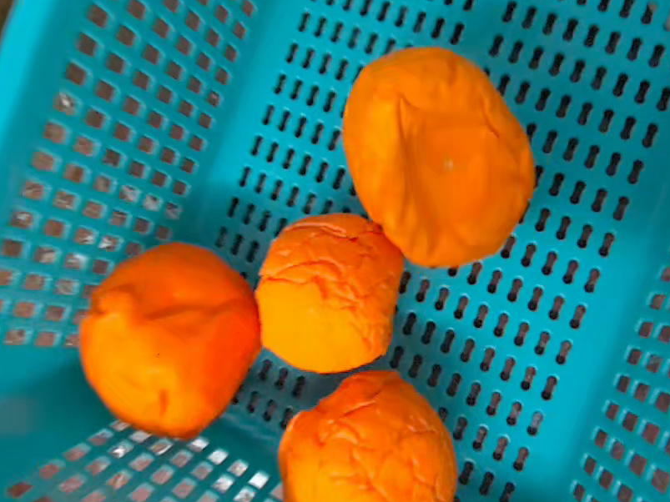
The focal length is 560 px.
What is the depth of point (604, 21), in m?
0.239
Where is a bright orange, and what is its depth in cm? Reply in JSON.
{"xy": [171, 322], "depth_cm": 20.7}
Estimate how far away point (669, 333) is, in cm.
20.2
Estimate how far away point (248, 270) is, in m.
0.269
